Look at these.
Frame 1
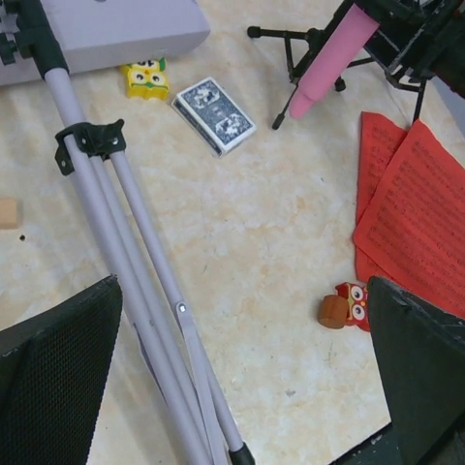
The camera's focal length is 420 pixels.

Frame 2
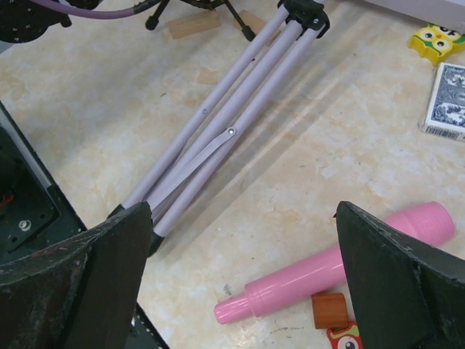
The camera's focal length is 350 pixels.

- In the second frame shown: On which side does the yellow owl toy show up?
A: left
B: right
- B
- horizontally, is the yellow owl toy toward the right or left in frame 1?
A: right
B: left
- B
